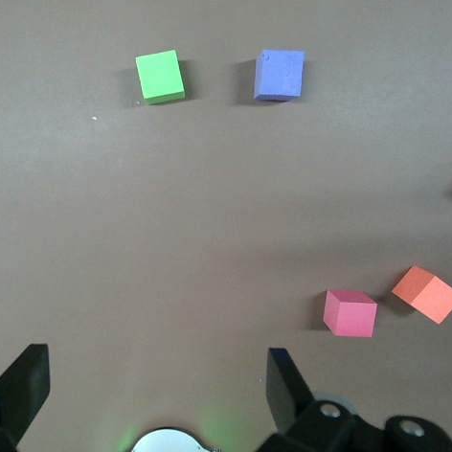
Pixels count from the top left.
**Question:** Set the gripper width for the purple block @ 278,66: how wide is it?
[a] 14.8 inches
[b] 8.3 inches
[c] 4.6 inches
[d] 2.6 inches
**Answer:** [d]

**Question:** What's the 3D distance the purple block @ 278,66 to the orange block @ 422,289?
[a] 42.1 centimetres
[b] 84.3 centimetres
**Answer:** [a]

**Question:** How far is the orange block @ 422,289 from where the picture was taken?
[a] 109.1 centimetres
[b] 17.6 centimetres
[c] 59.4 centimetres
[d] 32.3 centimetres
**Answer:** [c]

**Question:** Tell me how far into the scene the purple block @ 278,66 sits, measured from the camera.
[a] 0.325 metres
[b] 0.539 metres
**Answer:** [b]

